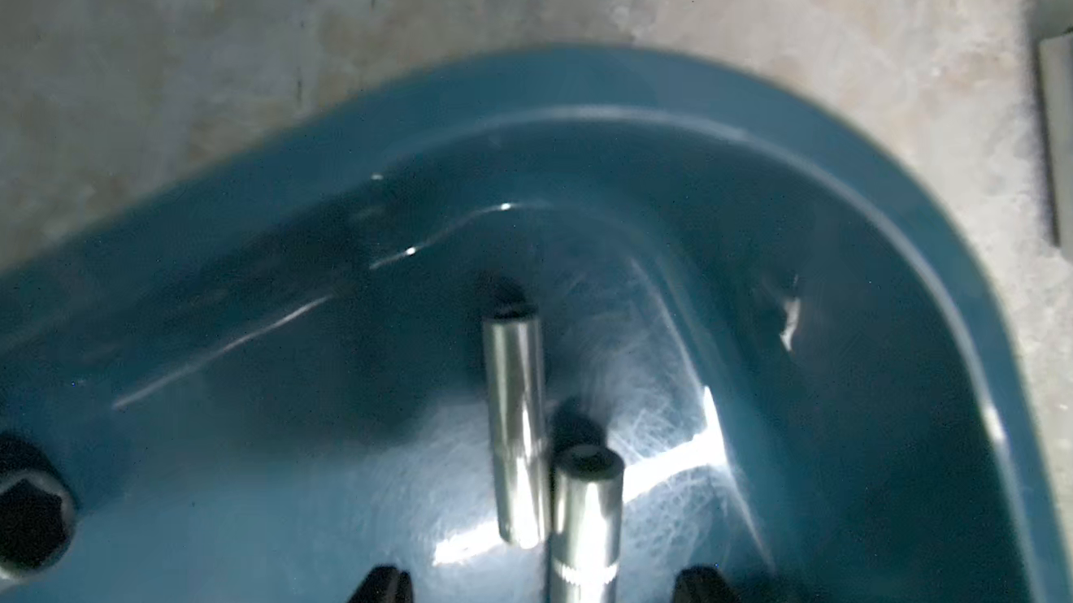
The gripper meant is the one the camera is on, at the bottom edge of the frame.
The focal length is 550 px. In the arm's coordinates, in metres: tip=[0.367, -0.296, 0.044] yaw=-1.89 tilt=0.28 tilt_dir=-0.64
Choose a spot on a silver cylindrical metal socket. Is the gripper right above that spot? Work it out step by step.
Silver cylindrical metal socket: pixel (588, 467)
Spot straight below the gripper: (534, 503)
Offset right in the image ~ 0.012 m
Offset up in the image ~ 0.008 m
Image right, in the arm's axes = (cos(yaw), sin(yaw)) = (cos(-1.89), sin(-1.89)) = (-0.314, -0.949)
Image up, in the arm's axes = (-sin(yaw), cos(yaw)) = (0.949, -0.314)
Move = offset right * image right + offset up * image up = 0.012 * (-0.314, -0.949) + 0.008 * (0.949, -0.314) = (0.004, -0.014) m
New position = tip + move = (0.367, -0.296) + (0.004, -0.014) = (0.371, -0.310) m
Length of the move = sqrt(0.004**2 + (-0.014)**2) = 0.015 m
Lined up (within 0.02 m)? 0.015 < 0.02, so yes
